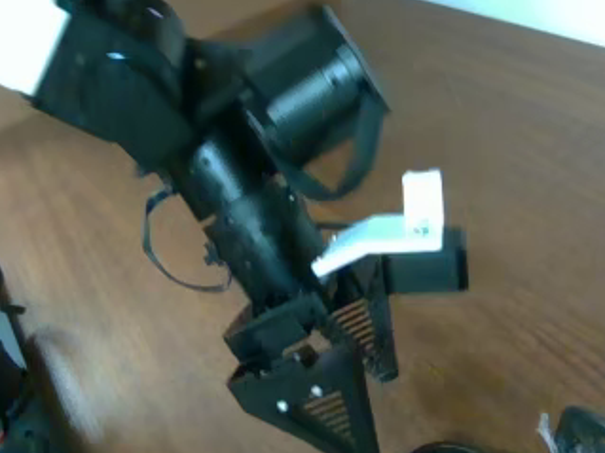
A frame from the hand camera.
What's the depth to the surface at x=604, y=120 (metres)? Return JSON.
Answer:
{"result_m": 0.658}
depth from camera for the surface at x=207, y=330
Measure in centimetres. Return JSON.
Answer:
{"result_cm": 52.8}
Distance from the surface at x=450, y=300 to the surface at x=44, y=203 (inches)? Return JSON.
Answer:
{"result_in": 19.3}
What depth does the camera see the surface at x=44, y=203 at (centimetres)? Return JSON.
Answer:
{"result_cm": 72.4}
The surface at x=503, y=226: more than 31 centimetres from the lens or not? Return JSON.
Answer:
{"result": true}
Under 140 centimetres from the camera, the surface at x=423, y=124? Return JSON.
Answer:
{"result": true}
